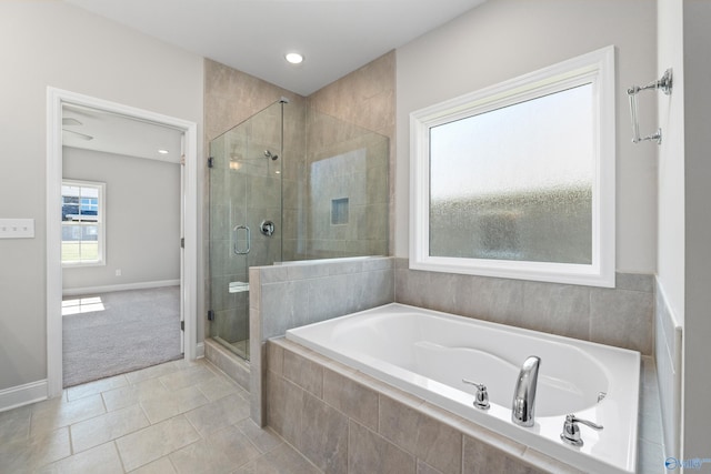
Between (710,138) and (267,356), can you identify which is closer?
(710,138)

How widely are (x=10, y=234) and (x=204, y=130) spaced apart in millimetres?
1507

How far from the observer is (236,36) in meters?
2.53

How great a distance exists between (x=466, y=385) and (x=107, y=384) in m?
2.46

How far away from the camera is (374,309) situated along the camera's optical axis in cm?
238

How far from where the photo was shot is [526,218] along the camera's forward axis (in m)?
2.06

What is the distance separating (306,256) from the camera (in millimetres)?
2514

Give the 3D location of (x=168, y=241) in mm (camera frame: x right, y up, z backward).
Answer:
(-3860, -92, -6465)

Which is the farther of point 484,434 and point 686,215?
point 484,434

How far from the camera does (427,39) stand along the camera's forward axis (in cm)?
246

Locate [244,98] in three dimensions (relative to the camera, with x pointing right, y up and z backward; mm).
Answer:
(-1092, 1372, -3098)

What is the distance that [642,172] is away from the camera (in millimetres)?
1562

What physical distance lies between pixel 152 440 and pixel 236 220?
1.61m

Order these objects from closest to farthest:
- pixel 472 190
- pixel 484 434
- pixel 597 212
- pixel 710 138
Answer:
pixel 710 138 < pixel 484 434 < pixel 597 212 < pixel 472 190

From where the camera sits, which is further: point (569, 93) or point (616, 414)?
point (569, 93)

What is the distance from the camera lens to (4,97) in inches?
76.2

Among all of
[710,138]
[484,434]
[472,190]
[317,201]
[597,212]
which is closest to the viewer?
[710,138]

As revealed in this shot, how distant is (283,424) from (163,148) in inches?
215

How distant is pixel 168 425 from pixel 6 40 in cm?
254

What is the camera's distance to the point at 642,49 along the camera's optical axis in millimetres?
1558

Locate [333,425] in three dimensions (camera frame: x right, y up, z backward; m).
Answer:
(-0.10, -0.83, -1.38)

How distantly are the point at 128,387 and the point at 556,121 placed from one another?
3.36m

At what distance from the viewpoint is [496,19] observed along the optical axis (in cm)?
208
